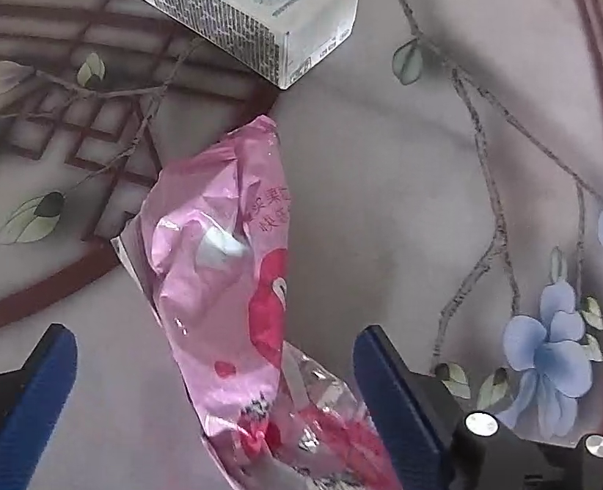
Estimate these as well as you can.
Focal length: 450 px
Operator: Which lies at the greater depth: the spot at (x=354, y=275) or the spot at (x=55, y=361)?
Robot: the spot at (x=354, y=275)
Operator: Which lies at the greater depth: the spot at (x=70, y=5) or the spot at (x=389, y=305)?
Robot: the spot at (x=70, y=5)
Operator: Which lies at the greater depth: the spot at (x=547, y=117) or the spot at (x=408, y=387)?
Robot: the spot at (x=547, y=117)
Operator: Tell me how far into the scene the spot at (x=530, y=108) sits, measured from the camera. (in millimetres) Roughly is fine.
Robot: 207mm
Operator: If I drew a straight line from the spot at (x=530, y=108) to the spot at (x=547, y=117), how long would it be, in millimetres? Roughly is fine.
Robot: 11mm
